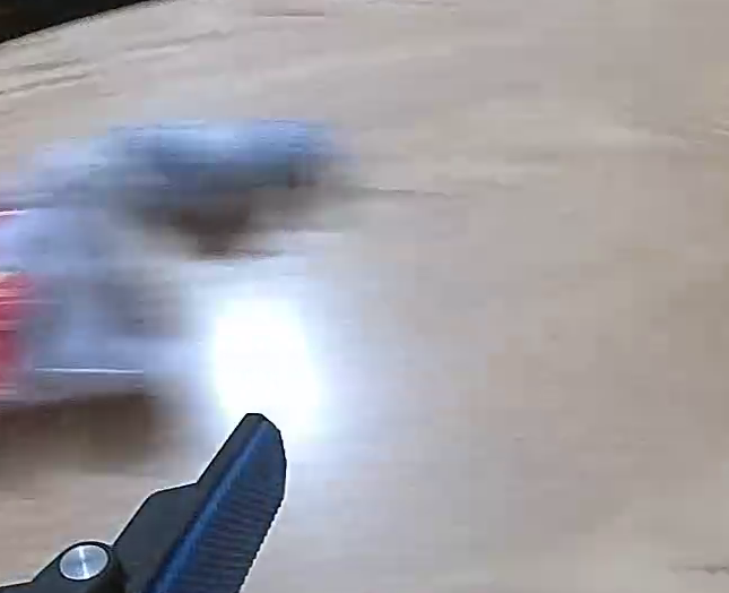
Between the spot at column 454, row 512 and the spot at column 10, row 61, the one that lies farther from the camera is the spot at column 10, row 61.
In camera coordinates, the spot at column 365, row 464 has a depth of 209 mm.
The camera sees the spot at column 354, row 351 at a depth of 234 mm.
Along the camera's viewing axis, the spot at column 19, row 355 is 210 mm out.
